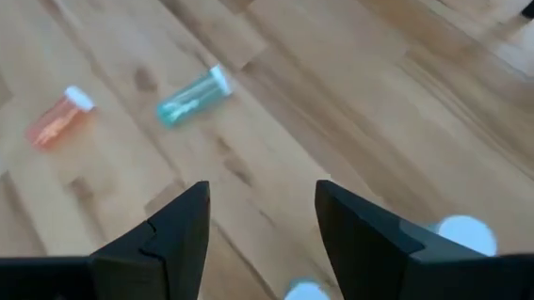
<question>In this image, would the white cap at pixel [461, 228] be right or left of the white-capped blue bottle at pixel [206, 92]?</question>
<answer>Right</answer>
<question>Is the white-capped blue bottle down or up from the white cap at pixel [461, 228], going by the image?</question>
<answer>Up</answer>
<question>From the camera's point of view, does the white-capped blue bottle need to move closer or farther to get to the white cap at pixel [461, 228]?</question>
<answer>Closer</answer>
